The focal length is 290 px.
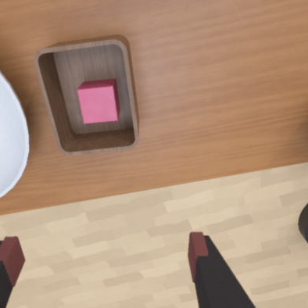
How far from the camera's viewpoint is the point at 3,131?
0.960ft

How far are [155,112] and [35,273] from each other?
0.287 meters

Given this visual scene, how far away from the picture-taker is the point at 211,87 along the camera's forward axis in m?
0.286

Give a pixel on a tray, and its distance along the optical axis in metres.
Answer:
(64,96), 0.281 metres

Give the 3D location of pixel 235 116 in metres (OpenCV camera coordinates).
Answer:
(0.083, -0.038, 0.301)

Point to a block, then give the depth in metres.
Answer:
[99,101], 0.252 metres

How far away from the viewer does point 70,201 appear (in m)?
0.342

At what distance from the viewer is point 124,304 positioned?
16.93 inches

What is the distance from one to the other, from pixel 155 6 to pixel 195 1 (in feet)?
0.115

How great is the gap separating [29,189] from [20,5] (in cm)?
19.4

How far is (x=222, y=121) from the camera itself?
303mm

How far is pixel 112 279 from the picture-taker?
0.405 m

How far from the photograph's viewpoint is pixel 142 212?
353 millimetres

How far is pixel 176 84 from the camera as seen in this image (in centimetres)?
28.3

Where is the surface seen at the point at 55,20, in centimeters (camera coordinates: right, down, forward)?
(-8.8, -11.9, 25.4)
